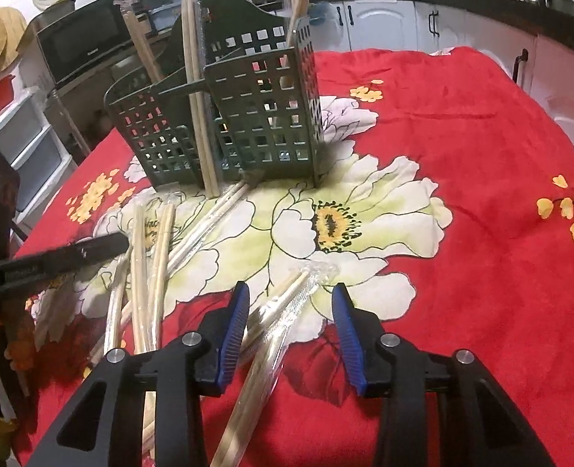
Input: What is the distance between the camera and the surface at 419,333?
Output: approximately 0.111 m
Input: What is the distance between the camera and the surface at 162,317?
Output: approximately 0.151 m
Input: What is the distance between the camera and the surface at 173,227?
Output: approximately 0.198 m
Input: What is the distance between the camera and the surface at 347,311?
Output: approximately 0.098 m
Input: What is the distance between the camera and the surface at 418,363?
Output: approximately 0.065 m
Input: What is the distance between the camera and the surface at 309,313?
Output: approximately 0.133 m
